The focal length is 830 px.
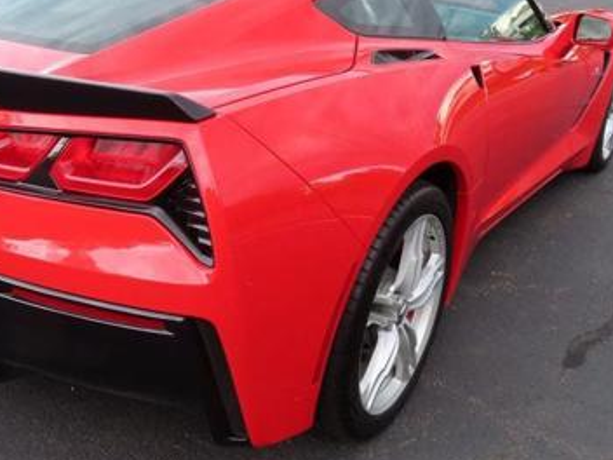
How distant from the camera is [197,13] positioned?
2295 millimetres

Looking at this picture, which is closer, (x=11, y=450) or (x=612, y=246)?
(x=11, y=450)

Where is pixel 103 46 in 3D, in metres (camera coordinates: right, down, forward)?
(-0.55, -0.50, 2.17)

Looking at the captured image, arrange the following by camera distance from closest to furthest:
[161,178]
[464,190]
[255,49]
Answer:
[161,178] → [255,49] → [464,190]

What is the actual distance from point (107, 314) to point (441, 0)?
188 centimetres

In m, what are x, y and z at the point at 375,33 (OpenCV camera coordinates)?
(0.21, -0.60, 2.56)

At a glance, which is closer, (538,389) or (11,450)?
(11,450)

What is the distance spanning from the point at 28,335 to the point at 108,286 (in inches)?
10.6

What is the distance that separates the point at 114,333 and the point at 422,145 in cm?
105

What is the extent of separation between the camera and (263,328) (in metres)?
1.87

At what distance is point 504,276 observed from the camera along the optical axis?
3.67 meters

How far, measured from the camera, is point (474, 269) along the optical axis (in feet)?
12.1

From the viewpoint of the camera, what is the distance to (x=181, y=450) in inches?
94.2

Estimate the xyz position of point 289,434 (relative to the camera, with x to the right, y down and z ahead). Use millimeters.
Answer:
(-44, 505, 2086)

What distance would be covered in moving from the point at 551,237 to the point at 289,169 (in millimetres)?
2497

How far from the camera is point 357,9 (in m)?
2.58

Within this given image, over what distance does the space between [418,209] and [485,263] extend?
4.84 feet

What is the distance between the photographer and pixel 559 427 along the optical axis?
2702mm

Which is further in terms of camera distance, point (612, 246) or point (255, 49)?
point (612, 246)

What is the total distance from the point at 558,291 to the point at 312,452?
1.56 meters

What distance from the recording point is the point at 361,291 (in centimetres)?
214

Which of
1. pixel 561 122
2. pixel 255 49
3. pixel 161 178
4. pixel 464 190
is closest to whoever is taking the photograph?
pixel 161 178

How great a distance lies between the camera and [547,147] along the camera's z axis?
3.80m
